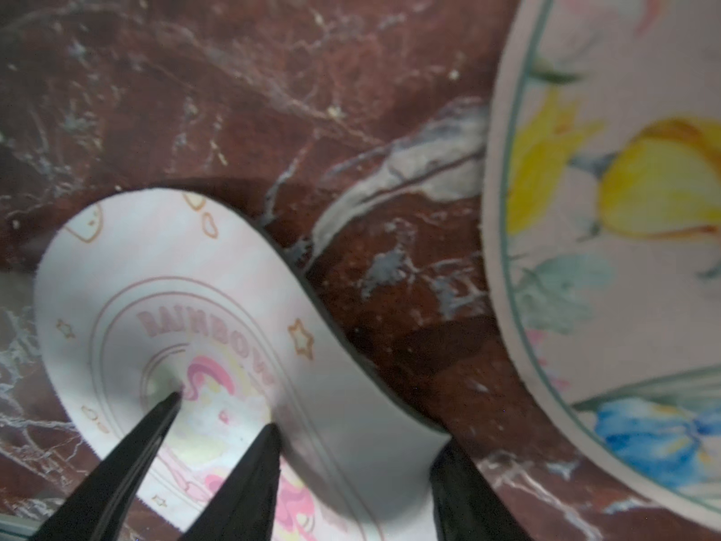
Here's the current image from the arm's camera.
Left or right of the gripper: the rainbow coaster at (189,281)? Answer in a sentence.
Horizontally, the rainbow coaster at (189,281) is offset from the gripper to the left.
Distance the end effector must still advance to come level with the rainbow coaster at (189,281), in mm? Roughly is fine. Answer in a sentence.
The remaining forward travel before the fingers are even with the rainbow coaster at (189,281) is 16 millimeters.
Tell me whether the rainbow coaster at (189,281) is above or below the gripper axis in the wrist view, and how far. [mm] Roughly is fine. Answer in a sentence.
In the wrist camera image, the vertical offset of the rainbow coaster at (189,281) from the gripper's pointing line is 44 millimeters up.
